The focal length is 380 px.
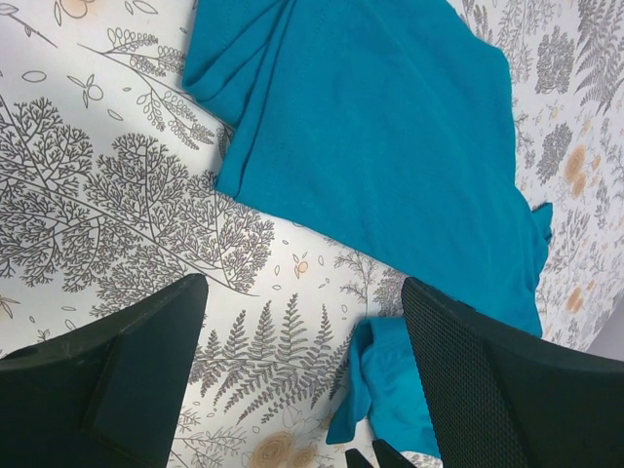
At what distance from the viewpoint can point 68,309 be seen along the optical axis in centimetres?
17.5

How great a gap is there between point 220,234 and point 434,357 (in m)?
0.13

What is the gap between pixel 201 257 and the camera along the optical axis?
0.669ft

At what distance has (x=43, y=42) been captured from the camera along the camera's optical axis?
0.452 feet

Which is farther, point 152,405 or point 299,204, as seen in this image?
point 299,204

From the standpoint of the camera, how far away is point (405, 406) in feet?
1.17

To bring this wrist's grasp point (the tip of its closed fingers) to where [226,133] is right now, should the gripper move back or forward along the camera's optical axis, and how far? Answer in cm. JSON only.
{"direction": "forward", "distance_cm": 3.9}

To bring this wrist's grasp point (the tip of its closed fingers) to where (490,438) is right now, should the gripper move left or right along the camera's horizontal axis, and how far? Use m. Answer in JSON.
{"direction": "right", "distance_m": 0.039}

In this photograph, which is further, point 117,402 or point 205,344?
point 205,344

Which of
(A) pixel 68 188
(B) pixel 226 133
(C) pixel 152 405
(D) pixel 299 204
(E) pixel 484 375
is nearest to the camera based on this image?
(E) pixel 484 375

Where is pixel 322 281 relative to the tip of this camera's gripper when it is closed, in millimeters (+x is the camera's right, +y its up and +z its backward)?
(14, -12, -112)

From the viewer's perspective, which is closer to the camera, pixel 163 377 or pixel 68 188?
pixel 163 377

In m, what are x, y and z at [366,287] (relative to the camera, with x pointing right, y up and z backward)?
(0.047, -0.037, -0.290)

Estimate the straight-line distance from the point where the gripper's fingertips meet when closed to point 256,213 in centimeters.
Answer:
7.6

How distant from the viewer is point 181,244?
195 millimetres

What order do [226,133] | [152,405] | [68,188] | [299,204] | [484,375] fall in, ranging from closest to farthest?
[484,375] < [152,405] < [68,188] < [226,133] < [299,204]

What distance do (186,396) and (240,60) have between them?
191 mm

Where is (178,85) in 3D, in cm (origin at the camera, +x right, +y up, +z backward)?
(-5.6, 6.7, -16.8)

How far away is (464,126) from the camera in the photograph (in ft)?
0.94

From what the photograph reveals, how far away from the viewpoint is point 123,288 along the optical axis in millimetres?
186

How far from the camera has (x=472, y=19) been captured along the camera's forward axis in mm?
254

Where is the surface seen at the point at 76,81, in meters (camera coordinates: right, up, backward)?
(-0.089, 0.061, -0.147)

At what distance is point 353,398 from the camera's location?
0.31 meters

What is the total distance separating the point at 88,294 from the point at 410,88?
0.720 feet

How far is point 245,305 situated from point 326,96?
12.9 cm

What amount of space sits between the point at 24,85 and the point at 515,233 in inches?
15.98

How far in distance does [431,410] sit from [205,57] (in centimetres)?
16.3
